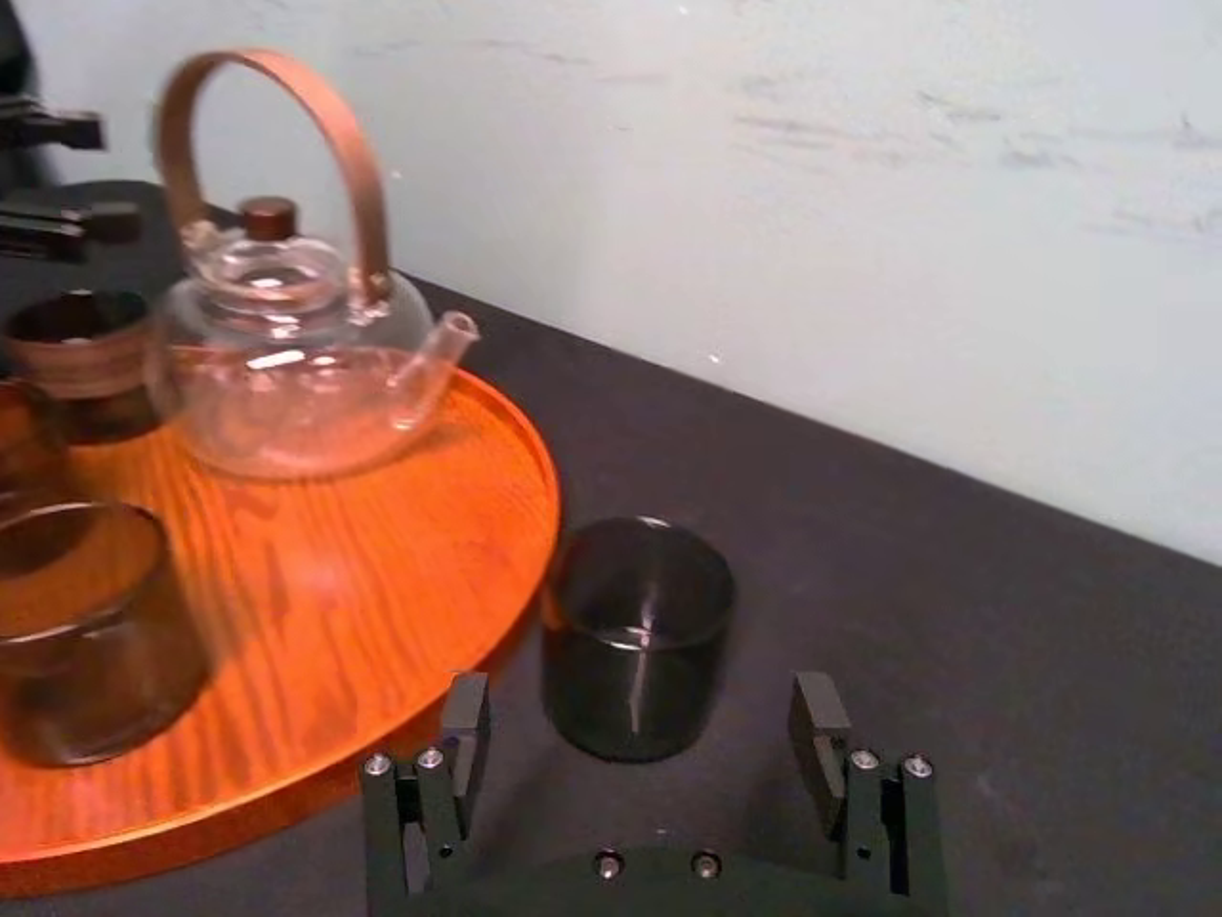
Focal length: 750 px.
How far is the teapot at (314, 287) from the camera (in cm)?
33.1
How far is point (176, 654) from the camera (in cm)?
25.0
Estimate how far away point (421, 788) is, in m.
0.15
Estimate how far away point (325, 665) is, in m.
0.28
